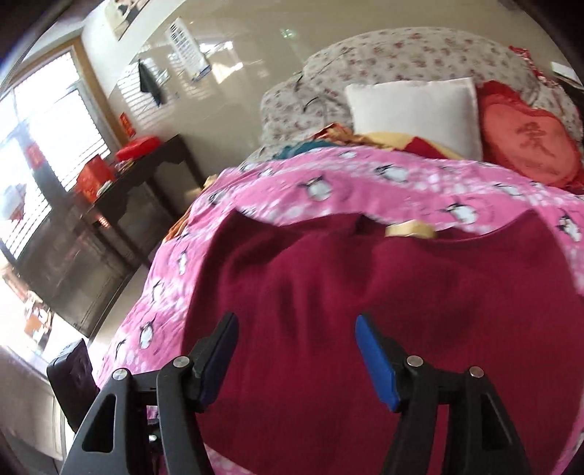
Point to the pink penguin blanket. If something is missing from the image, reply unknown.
(329, 179)
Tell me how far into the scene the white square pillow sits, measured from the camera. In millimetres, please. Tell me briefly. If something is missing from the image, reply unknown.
About 433 mm from the camera.
